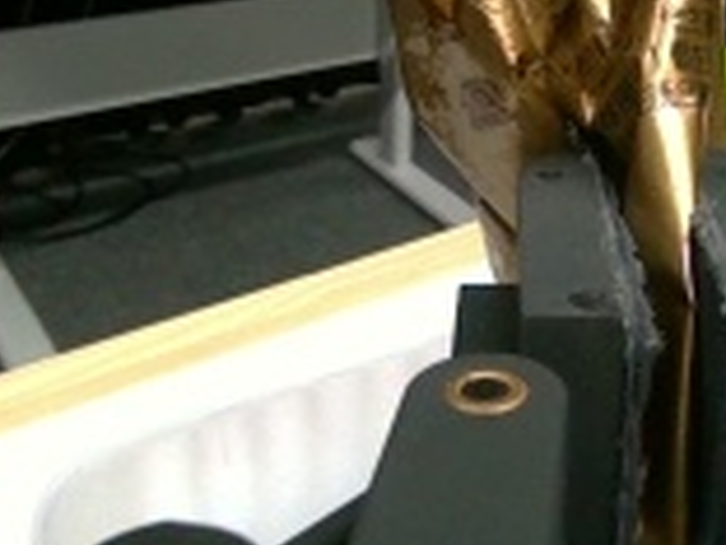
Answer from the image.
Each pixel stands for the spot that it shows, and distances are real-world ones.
A straight line from pixel x=267, y=142 to pixel x=625, y=165 would be two hundred nine centimetres long.
The vector from pixel x=537, y=30 to pixel x=48, y=342 has a length of one hundred fifty-two centimetres.
Comparing how far pixel x=48, y=342 and pixel x=542, y=221 are from the camera, the nearer is pixel x=542, y=221.
Of pixel x=267, y=142 and pixel x=625, y=165, the one farther from the camera is pixel x=267, y=142.
Given pixel x=48, y=514 and pixel x=537, y=30, the farther one from the lens is pixel x=48, y=514.
A string stretched from pixel x=248, y=384 to pixel x=48, y=514 would measure eleven centimetres.
